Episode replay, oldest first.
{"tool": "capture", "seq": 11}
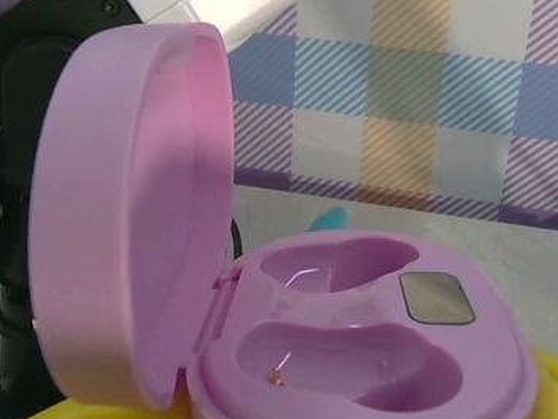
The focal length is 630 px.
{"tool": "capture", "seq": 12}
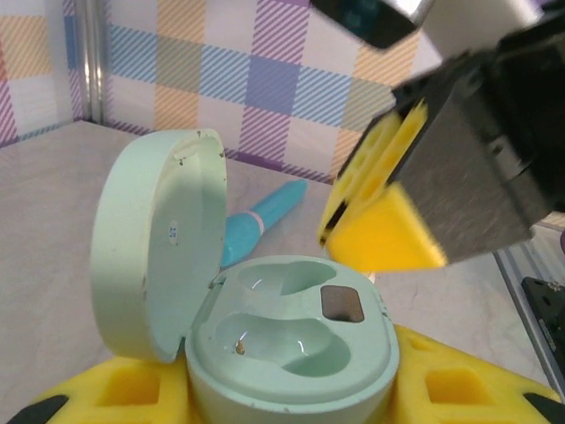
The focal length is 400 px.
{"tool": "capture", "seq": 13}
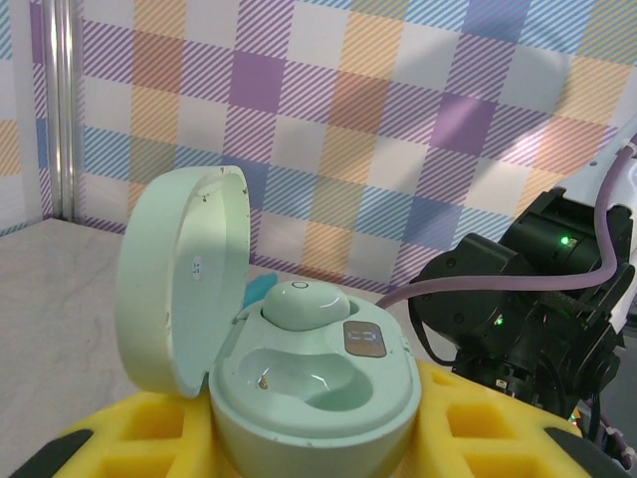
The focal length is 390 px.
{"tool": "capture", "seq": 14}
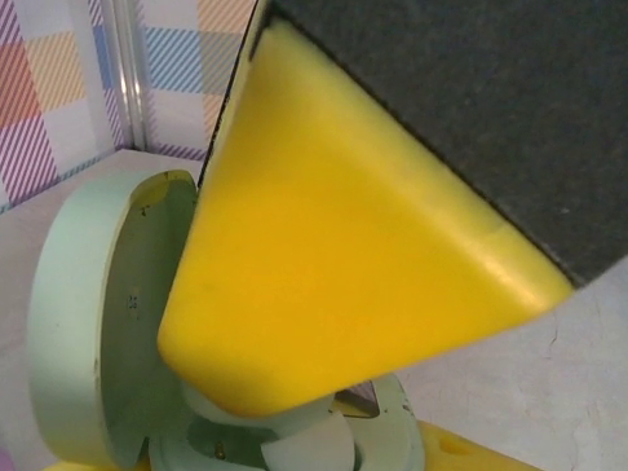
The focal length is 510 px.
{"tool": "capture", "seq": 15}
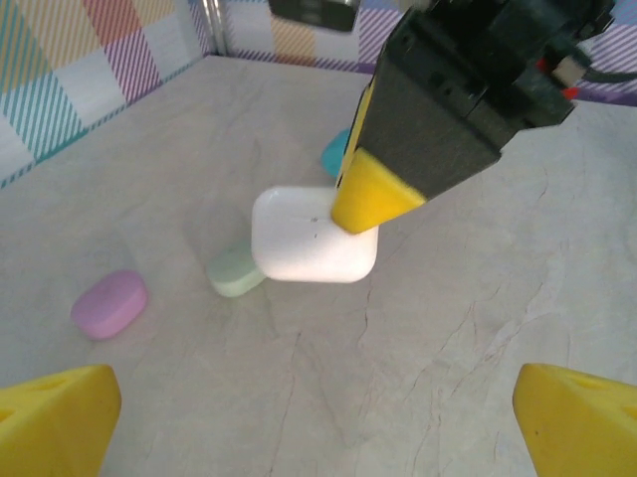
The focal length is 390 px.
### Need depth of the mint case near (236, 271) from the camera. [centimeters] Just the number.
32.0

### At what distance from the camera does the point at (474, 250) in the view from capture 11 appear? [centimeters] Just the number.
62.1

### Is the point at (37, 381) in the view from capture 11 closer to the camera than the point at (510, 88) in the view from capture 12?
no

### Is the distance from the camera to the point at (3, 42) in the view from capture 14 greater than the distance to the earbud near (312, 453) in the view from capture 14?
yes

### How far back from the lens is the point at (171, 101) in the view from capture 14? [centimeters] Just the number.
79.3

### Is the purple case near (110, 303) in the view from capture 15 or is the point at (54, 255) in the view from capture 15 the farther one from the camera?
point at (54, 255) in the view from capture 15

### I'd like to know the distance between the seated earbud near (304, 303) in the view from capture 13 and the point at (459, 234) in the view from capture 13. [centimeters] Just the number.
67.2

